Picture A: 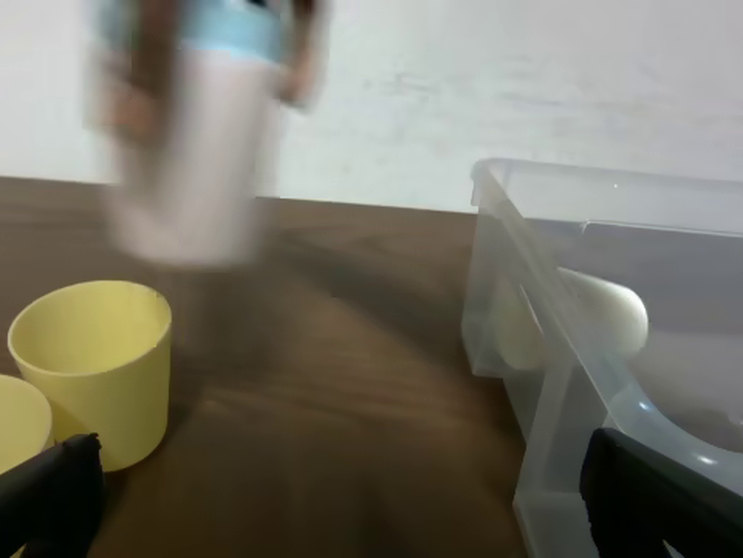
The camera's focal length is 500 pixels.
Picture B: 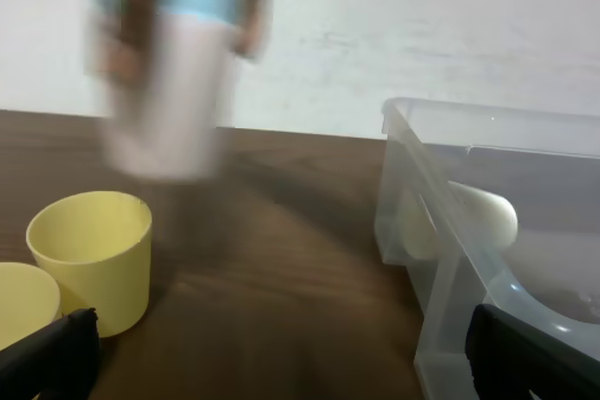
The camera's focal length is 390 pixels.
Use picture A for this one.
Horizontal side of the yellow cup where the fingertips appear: right
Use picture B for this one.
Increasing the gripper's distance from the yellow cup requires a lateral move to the right.
